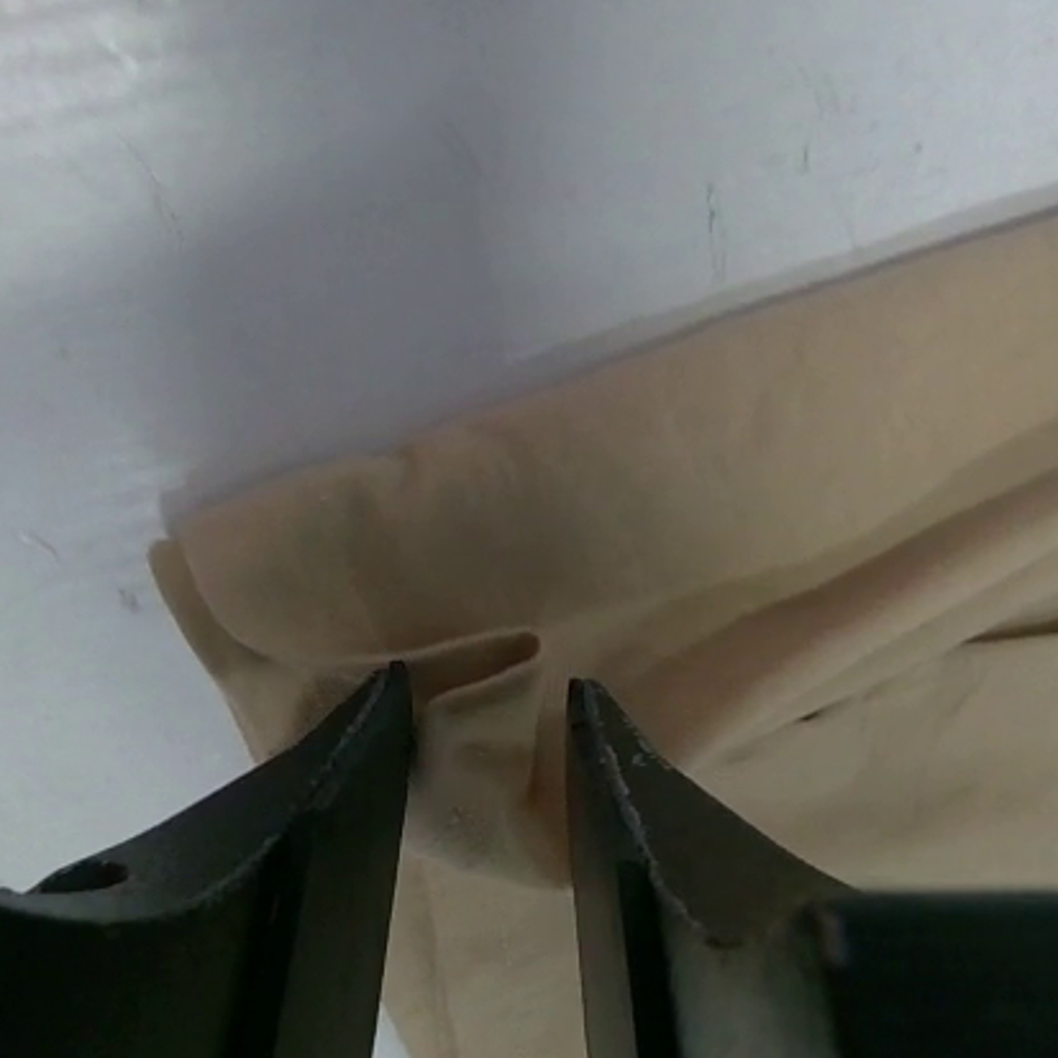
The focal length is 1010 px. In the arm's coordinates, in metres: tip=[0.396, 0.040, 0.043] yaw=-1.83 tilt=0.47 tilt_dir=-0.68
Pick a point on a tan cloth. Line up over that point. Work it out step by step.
Tan cloth: at (949, 546)
Spot straight below the gripper: (462, 611)
Offset right in the picture ≈ 0.092 m
Offset up in the picture ≈ 0.006 m
Picture right, in the arm's axes = (cos(yaw), sin(yaw)) = (cos(-1.83), sin(-1.83)) = (-0.256, -0.967)
Picture up, in the arm's axes = (-sin(yaw), cos(yaw)) = (0.967, -0.256)
Move = offset right × picture right + offset up × picture up = 0.092 × (-0.256, -0.967) + 0.006 × (0.967, -0.256) = (-0.018, -0.090) m
Target = tip + move = (0.396, 0.040) + (-0.018, -0.090) = (0.378, -0.050) m
Distance to move = √((-0.018)² + (-0.090)²) = 0.092 m
Lined up before moving (within 0.02 m)? 0.092 ≥ 0.02, so no
